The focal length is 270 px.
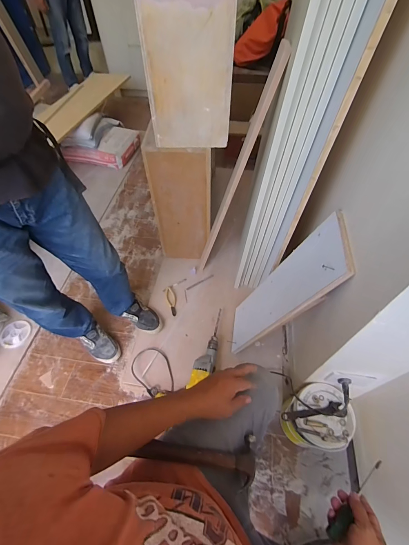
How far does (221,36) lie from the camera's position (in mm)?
686

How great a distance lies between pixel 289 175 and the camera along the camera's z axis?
80.8 centimetres

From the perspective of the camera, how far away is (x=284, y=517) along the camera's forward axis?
82.1 cm

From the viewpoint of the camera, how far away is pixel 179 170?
3.286 ft

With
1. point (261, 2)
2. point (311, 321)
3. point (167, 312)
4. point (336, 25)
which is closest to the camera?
point (336, 25)

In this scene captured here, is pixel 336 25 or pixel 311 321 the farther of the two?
pixel 311 321

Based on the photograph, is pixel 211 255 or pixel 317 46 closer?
pixel 317 46

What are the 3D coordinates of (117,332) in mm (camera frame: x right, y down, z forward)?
(-391, 270, 1190)

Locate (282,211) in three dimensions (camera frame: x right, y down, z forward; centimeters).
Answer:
(26.8, -21.0, 91.5)

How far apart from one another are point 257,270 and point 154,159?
623 millimetres

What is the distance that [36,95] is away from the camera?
200.0 cm

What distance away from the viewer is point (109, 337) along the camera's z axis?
114.7 centimetres

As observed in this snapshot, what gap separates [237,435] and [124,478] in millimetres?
228

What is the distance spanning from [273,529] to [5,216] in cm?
112.3

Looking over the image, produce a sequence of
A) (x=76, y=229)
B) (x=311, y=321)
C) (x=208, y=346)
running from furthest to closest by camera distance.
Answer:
(x=208, y=346), (x=311, y=321), (x=76, y=229)

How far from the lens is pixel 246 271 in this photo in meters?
1.213

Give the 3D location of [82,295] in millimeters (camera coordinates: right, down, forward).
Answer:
(-598, 111, 1298)

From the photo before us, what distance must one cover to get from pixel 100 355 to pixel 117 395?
175mm

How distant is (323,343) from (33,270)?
0.817 metres

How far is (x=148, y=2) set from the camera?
634mm

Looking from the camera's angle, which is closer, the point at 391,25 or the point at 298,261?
the point at 391,25

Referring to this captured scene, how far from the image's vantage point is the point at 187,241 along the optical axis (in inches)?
50.21

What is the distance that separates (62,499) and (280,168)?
0.841m
